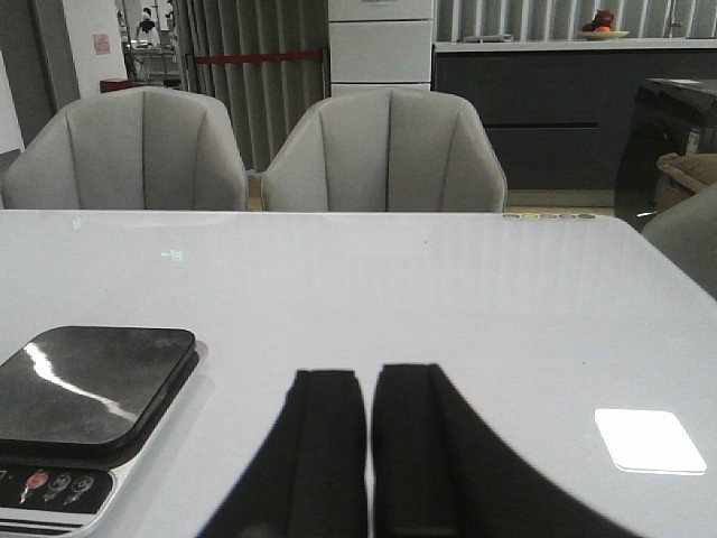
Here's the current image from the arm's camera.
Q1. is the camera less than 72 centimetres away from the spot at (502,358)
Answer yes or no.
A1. yes

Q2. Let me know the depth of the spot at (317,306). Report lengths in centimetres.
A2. approximately 59 centimetres

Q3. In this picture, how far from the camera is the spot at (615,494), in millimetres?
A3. approximately 345 millimetres

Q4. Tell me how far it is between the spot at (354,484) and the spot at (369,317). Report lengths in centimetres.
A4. approximately 48 centimetres

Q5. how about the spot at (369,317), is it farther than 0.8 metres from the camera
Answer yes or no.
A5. no

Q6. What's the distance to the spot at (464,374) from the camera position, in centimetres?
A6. approximately 47 centimetres

